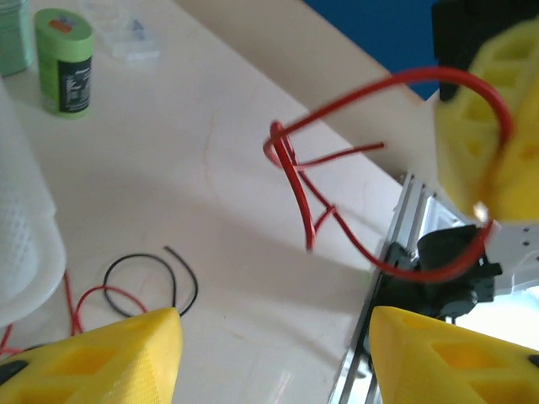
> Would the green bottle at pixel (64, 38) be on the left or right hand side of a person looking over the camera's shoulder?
Left
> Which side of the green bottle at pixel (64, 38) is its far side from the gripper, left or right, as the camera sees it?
Left
